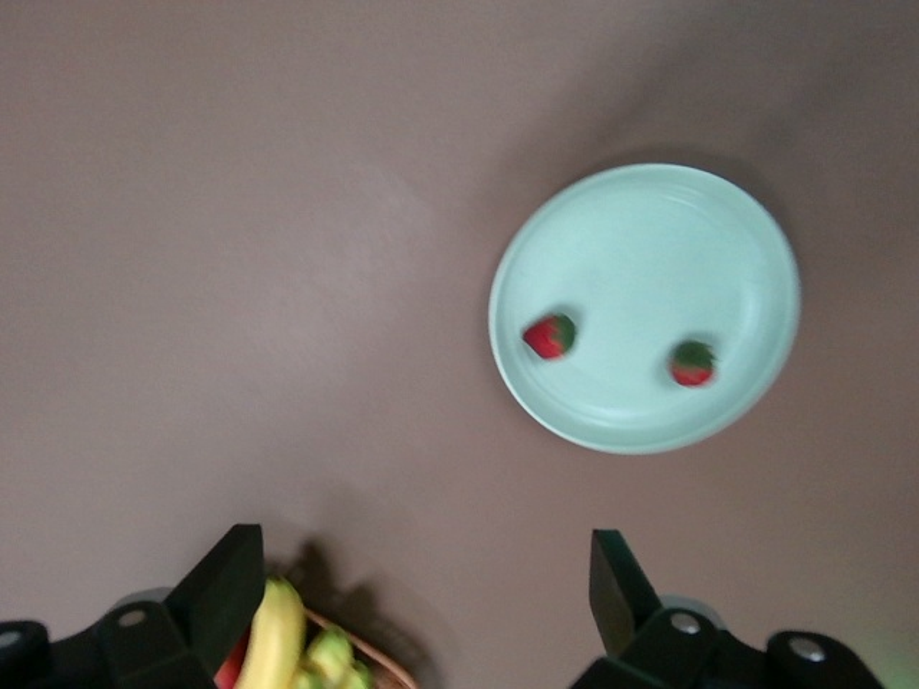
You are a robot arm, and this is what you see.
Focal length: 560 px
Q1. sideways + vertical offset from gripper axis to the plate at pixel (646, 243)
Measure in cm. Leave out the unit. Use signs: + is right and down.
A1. (13.3, -11.6)

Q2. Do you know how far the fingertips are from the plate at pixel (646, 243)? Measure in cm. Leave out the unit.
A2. 28.2

